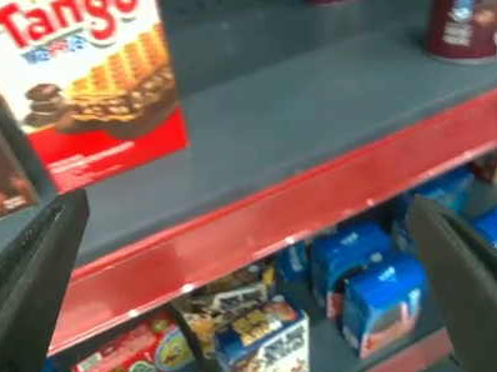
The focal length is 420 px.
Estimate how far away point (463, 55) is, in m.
0.319
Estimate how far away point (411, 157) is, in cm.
28.5
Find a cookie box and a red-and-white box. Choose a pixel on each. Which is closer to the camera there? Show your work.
Cookie box: pixel (385, 292), depth ≈ 52.4 cm
Red-and-white box: pixel (74, 55), depth ≈ 22.8 cm
Depths: 22.8 < 52.4
Answer: red-and-white box
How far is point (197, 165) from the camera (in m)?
0.281
